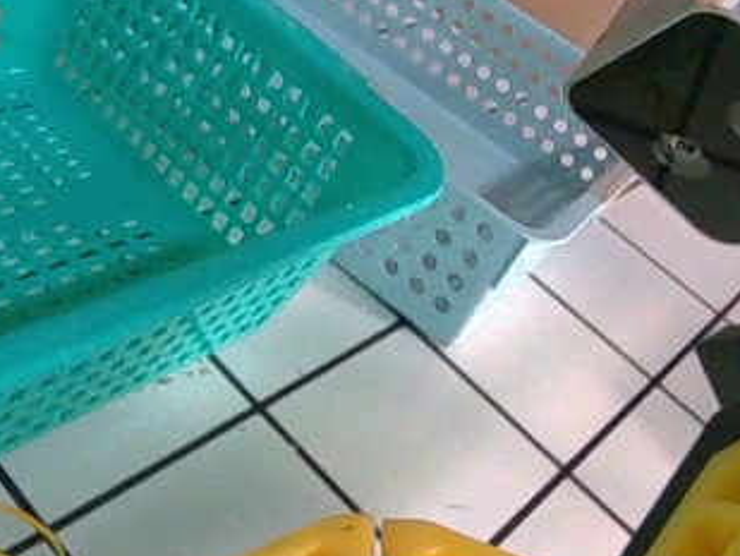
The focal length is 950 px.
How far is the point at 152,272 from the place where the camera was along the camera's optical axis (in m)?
0.410

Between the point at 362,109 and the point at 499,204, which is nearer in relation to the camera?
the point at 362,109

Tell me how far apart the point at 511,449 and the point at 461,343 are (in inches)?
2.38

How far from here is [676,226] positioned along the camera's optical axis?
629mm

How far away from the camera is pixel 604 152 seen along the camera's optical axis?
0.569 m

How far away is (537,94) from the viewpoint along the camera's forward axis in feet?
1.897

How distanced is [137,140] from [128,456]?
0.551ft

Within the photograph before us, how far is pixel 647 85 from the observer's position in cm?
14.4

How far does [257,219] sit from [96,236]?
0.233 feet

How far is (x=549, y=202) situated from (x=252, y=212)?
8.96 inches

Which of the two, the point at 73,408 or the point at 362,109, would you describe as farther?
the point at 362,109

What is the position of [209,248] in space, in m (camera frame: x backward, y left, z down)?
(-0.425, 0.072, -0.014)

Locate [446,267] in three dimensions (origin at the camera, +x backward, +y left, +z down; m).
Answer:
(-0.424, -0.034, -0.005)

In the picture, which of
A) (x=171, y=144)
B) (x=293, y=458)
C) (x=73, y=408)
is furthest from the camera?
(x=171, y=144)

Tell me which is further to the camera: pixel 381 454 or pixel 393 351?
pixel 393 351

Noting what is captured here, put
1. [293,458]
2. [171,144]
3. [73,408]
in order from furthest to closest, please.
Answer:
[171,144] → [293,458] → [73,408]

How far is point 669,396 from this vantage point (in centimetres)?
49.3

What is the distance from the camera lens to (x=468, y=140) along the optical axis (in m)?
0.595

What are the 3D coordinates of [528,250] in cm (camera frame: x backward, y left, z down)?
(-40.0, -6.6, -1.2)

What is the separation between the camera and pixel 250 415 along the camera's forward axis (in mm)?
379

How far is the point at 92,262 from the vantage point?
0.399 metres

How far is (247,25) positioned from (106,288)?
0.127 metres

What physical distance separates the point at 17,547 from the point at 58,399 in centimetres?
4.9
